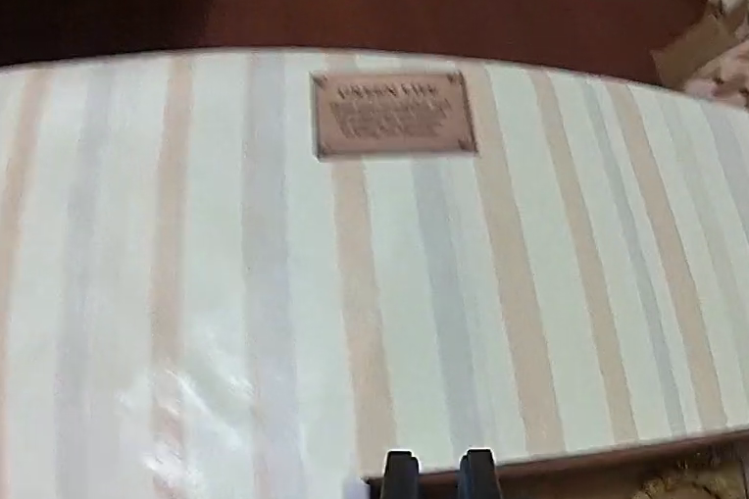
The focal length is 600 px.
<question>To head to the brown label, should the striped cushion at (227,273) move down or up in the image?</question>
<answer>Up.</answer>
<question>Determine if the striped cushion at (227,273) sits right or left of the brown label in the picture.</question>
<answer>Left.</answer>
